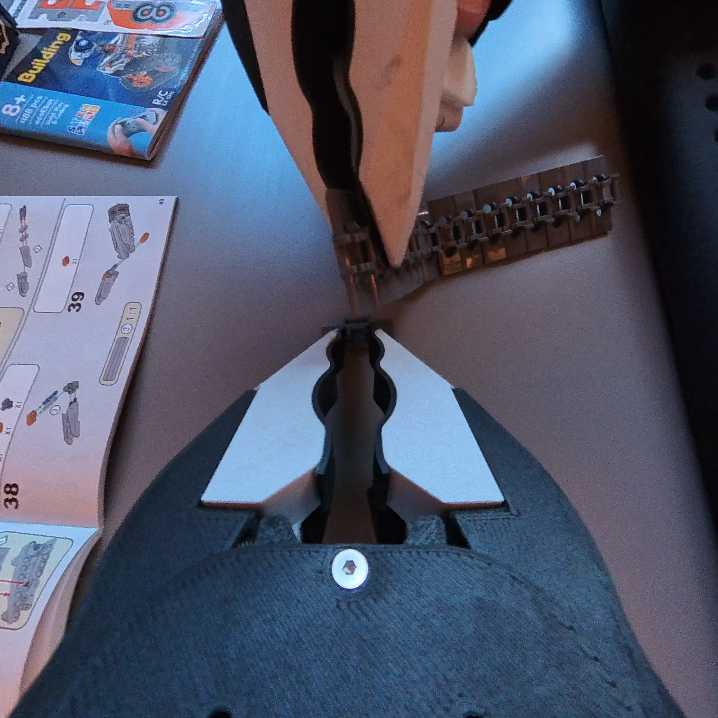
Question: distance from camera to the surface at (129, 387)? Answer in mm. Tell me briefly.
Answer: The depth is 157 millimeters.

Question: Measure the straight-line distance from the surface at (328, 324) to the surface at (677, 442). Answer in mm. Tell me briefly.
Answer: Roughly 173 millimeters in a straight line.

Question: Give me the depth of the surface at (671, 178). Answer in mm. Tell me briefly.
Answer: Close to 153 millimeters.

